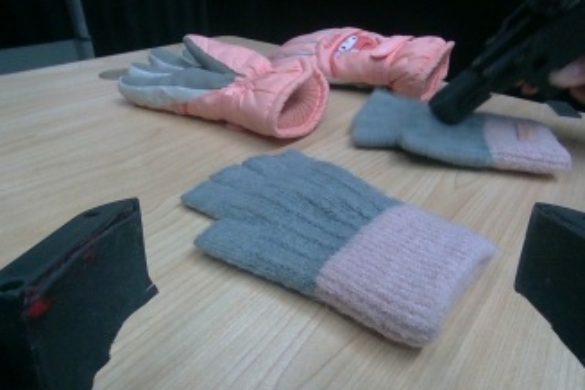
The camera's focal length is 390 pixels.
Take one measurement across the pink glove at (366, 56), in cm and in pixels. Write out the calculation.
Physical size ≈ 18.8 cm
Edges: (286, 42), (446, 71)
Size in the image = √((446 − 286)² + (71 − 42)²) = 163 px
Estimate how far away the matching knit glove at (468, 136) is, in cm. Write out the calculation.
Physical size ≈ 15.7 cm
Edges: (357, 116), (570, 156)
Size in the image = √((570 − 357)² + (156 − 116)²) = 217 px
Depth = focal length × physical size ÷ size in the image = 390 × 15.7 ÷ 217 = 28.2 cm
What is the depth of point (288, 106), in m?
0.312
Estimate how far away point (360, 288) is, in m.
0.158
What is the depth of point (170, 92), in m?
0.330
